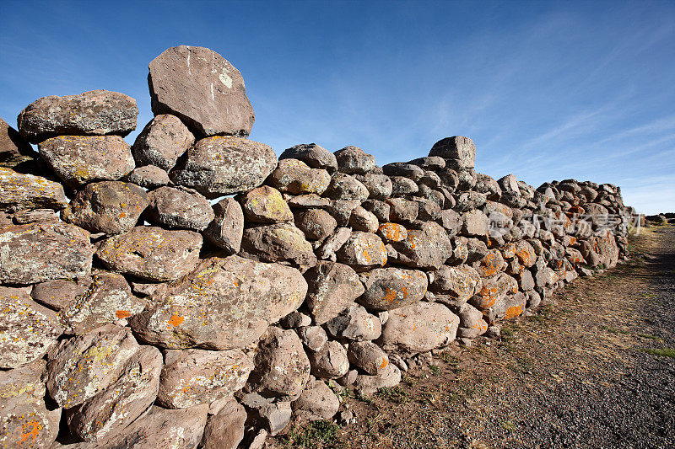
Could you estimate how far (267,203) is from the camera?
358 cm

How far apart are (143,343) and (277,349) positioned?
1310mm

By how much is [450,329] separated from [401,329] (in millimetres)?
1189

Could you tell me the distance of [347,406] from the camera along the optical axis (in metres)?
3.81

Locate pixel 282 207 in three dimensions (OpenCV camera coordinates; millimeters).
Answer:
(-660, -202, 3727)

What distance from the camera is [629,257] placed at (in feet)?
39.5

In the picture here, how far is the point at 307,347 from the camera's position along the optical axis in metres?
3.77

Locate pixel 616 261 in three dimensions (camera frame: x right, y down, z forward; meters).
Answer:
(10.13, 1.35, 11.34)

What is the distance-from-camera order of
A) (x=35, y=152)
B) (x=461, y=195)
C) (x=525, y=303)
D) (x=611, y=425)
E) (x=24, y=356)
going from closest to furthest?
(x=24, y=356)
(x=35, y=152)
(x=611, y=425)
(x=461, y=195)
(x=525, y=303)

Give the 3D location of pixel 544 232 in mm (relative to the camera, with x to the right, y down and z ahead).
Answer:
(5607, 228, 8445)

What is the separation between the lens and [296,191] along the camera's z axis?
157 inches

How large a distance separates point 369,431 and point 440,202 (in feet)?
12.0

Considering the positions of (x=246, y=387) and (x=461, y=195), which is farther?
(x=461, y=195)

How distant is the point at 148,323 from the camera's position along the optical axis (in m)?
2.86

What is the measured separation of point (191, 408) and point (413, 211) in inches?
153

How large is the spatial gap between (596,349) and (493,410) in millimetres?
2898

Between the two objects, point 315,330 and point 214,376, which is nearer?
point 214,376

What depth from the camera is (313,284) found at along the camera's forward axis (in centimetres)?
389

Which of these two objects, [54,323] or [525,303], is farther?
[525,303]

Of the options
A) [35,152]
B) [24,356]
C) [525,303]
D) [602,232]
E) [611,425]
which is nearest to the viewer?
[24,356]

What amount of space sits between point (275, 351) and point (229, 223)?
151 centimetres

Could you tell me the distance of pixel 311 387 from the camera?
12.5 feet

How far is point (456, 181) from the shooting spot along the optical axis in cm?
583
